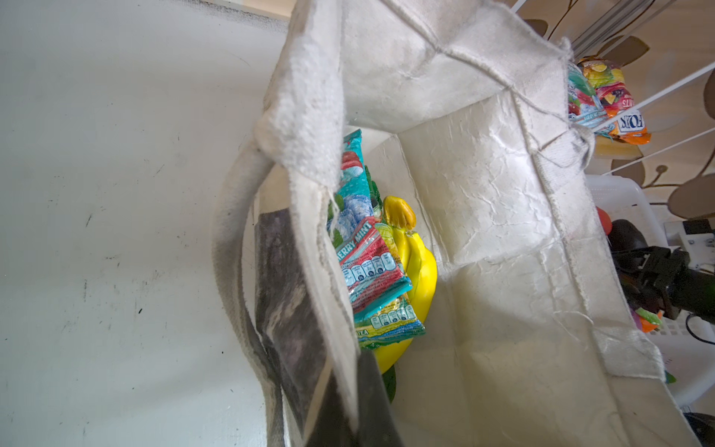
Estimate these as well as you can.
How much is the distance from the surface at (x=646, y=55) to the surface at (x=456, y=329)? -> 80 cm
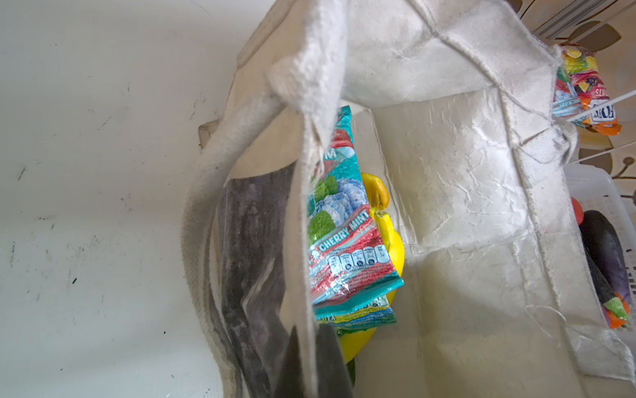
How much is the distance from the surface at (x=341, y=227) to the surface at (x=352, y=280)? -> 3 cm
